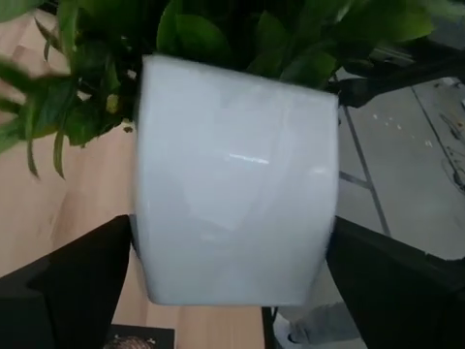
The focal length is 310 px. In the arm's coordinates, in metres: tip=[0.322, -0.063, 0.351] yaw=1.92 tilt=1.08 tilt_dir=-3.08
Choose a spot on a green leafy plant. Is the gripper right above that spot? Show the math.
Green leafy plant: at (288, 40)
Spot straight below the gripper: (230, 232)
Error right in the image ~ -0.006 m (as if seen from straight overhead; perspective puts the point's pixel right of the landing spot)
Error up in the image ~ 0.041 m
Image right, in the arm's axes = (cos(yaw), sin(yaw)) = (cos(1.92), sin(1.92)) = (-0.342, 0.940)
Image up, in the arm's axes = (-sin(yaw), cos(yaw)) = (-0.940, -0.342)
Move = error right * image right + error up * image up = -0.006 * (-0.342, 0.940) + 0.041 * (-0.940, -0.342) = (-0.036, -0.020) m
New position = tip + move = (0.322, -0.063) + (-0.036, -0.020) = (0.286, -0.083) m
Length of the move = sqrt((-0.036)**2 + (-0.020)**2) = 0.041 m
Lined up (within 0.02 m)? 0.041 >= 0.02, so no
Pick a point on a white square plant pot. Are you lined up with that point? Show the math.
White square plant pot: at (238, 158)
Spot straight below the gripper: (230, 232)
Error right in the image ~ -0.014 m (as if seen from straight overhead; perspective puts the point's pixel right of the landing spot)
Error up in the image ~ 0.006 m
Image right, in the arm's axes = (cos(yaw), sin(yaw)) = (cos(1.92), sin(1.92)) = (-0.342, 0.940)
Image up, in the arm's axes = (-sin(yaw), cos(yaw)) = (-0.940, -0.342)
Move = error right * image right + error up * image up = -0.014 * (-0.342, 0.940) + 0.006 * (-0.940, -0.342) = (-0.001, -0.015) m
New position = tip + move = (0.322, -0.063) + (-0.001, -0.015) = (0.321, -0.078) m
Length of the move = sqrt((-0.001)**2 + (-0.015)**2) = 0.015 m
Lined up (within 0.02 m)? 0.015 < 0.02, so yes
